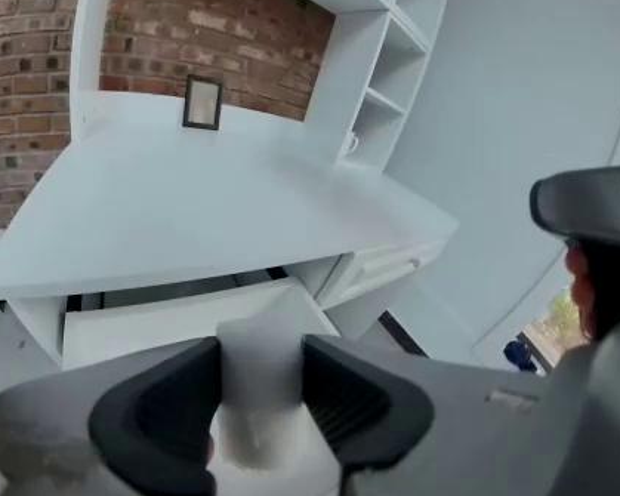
Work out how far the point at [292, 341] is from the camera's viewpoint. Roughly is fine. -> 11 centimeters.
Can you see the desk drawer? (Y/N) -> Y.
How distant is the point at [188, 141] from the point at [64, 212]? Roughly is fine. -> 35 centimeters.
